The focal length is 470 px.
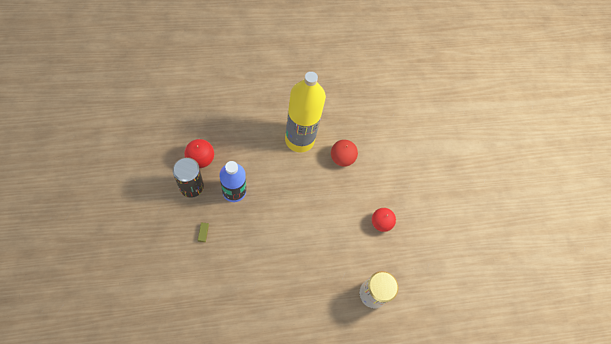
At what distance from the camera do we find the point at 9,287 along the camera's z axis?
1138mm

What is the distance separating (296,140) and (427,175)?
0.40m

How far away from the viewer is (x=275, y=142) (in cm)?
136.5

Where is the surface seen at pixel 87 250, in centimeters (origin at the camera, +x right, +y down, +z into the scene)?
(-55.3, 19.8, 119.1)

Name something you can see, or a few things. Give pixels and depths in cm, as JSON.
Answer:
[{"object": "can", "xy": [188, 177], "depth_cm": 116.7}, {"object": "bottle", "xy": [233, 181], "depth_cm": 116.9}, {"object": "block", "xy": [203, 232], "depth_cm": 122.5}]

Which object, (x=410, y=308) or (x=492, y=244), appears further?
(x=492, y=244)

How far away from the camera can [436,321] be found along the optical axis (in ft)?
3.95

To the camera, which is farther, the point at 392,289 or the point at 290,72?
the point at 290,72

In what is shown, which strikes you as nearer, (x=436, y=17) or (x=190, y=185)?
(x=190, y=185)

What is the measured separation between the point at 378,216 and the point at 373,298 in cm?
22.8

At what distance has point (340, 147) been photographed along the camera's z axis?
51.30 inches

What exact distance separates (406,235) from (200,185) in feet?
1.88

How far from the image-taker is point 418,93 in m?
1.49

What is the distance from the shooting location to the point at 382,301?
1104 mm

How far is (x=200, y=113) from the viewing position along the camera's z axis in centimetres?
138.1

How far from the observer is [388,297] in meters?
1.11

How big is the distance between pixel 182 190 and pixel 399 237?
23.50 inches

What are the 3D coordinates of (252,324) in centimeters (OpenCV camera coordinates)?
(-13.0, 37.6, 115.8)
